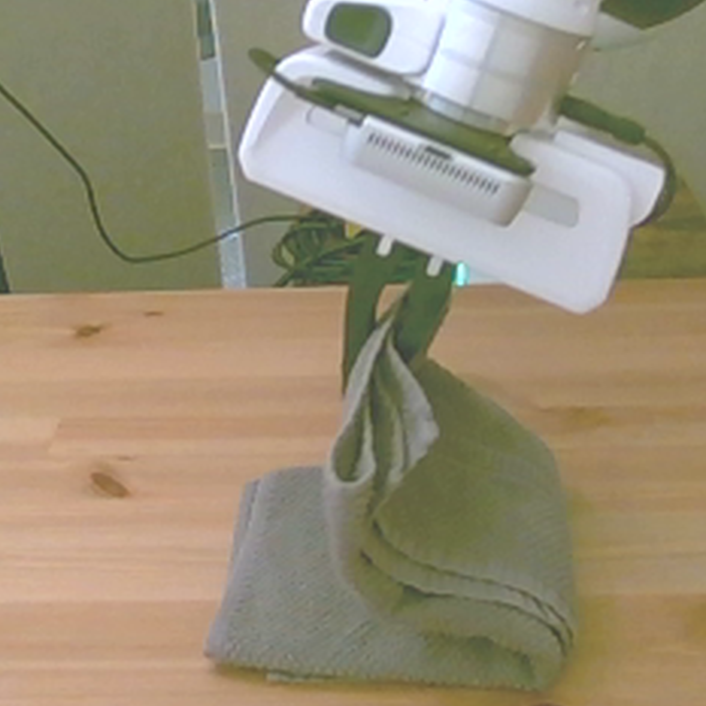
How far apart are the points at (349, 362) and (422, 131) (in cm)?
13.1
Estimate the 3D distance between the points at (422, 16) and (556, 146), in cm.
9.0
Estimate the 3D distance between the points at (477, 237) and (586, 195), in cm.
5.7
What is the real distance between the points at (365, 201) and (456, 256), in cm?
5.3
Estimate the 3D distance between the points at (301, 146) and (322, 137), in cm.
1.2
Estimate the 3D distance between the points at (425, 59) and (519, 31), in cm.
4.4
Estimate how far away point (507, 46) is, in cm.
53.6
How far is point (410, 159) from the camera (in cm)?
59.1
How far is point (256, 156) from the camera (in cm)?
60.3
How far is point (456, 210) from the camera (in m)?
0.593
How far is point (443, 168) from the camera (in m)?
0.589
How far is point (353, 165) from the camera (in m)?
0.595
